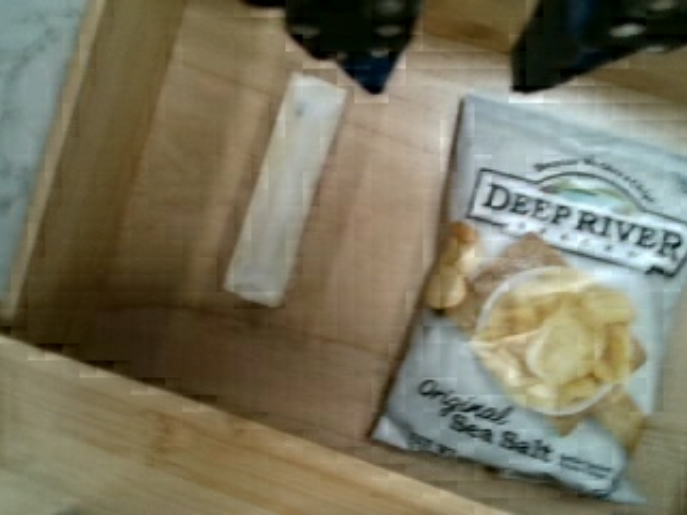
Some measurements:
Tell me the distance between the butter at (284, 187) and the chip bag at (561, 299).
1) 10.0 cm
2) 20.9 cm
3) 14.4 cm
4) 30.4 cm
3
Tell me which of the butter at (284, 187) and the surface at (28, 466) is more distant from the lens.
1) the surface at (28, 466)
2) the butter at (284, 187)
2
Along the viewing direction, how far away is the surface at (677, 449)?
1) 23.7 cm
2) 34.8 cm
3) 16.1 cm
2
